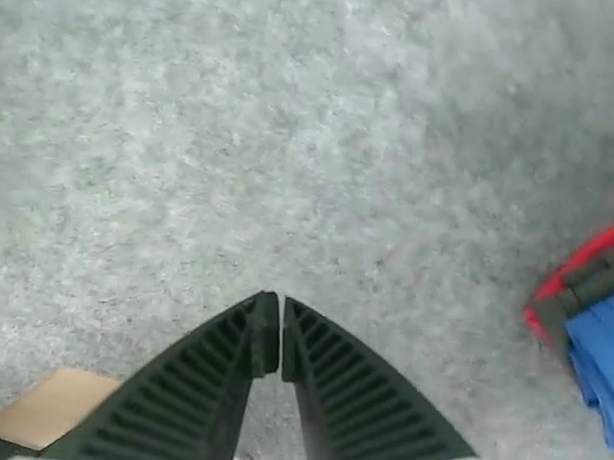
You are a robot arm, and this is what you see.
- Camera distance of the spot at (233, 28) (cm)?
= 21
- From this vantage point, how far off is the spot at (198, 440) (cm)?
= 9
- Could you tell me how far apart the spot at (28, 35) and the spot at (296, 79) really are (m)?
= 0.11
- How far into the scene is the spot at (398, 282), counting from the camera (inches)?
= 10
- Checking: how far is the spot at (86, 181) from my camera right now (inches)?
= 9
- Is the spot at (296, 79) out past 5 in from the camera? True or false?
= True
